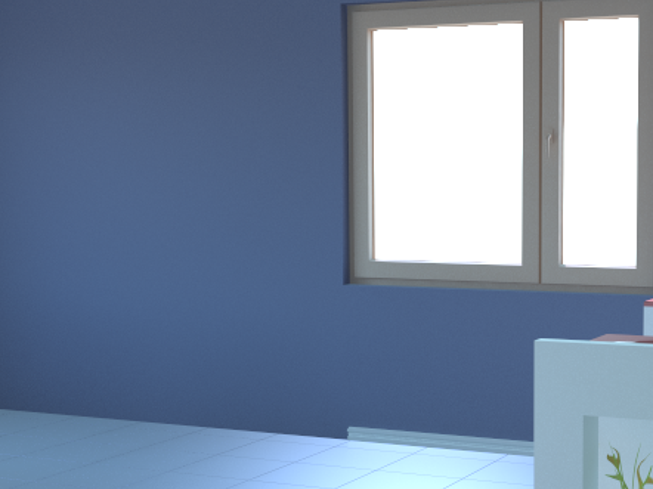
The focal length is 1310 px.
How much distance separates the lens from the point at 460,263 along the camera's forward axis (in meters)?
5.75

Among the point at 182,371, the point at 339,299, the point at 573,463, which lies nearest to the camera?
the point at 573,463

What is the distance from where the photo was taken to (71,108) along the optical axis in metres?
6.70

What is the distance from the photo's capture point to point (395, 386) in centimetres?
589

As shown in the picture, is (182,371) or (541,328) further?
(182,371)

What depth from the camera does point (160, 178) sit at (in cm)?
646

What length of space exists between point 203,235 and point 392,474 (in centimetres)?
167

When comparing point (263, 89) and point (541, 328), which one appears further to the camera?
point (263, 89)

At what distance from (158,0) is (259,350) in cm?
174

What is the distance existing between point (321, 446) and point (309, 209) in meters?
1.08

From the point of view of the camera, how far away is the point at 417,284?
5.88 m

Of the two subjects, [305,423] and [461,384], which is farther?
[305,423]

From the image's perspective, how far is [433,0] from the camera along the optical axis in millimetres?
5774

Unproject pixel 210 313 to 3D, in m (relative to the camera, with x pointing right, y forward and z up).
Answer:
(-0.55, 6.35, -0.33)

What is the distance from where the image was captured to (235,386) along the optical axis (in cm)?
631

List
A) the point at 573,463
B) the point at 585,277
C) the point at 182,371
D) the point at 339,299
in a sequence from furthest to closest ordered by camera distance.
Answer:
the point at 182,371
the point at 339,299
the point at 585,277
the point at 573,463

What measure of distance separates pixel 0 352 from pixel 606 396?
4.54 metres

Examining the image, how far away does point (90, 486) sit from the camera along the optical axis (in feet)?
17.1

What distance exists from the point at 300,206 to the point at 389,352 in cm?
79

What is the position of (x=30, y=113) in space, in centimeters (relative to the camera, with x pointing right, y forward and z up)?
(-148, 683, 66)

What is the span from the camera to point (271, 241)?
6171 millimetres

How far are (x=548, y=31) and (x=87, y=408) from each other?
9.89 ft

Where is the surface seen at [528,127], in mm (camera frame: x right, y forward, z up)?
(861, 5560, 500)
